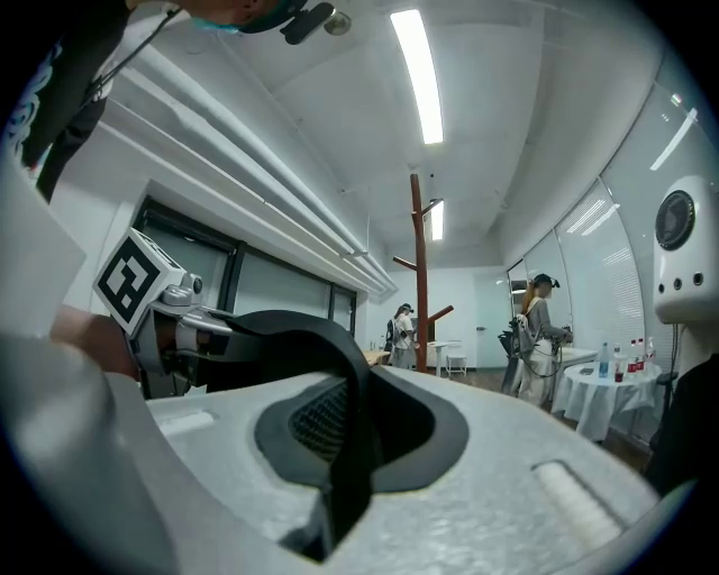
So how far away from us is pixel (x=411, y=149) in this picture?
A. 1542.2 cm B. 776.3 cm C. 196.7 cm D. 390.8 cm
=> C
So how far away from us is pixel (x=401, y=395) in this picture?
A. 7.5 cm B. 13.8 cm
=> A
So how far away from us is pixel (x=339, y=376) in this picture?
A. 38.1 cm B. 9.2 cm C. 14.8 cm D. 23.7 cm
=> B
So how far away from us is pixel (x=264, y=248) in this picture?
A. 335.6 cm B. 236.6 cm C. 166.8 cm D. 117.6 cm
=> C
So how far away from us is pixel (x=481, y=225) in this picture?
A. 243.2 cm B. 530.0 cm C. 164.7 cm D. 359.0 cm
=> D
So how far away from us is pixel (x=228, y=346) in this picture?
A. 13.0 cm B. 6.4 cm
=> A
